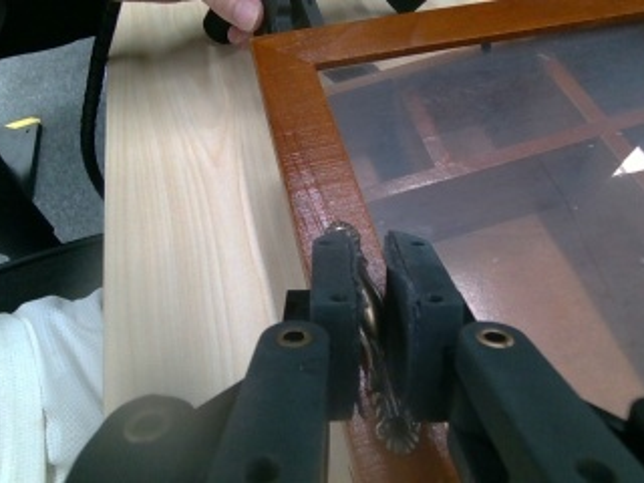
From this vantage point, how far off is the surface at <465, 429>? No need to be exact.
Around 7 centimeters
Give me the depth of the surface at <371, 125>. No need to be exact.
Around 20 centimeters
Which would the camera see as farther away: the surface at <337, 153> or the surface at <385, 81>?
The surface at <385, 81>
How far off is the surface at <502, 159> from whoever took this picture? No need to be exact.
Around 19 centimeters
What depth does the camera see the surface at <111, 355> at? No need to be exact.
Around 21 centimeters
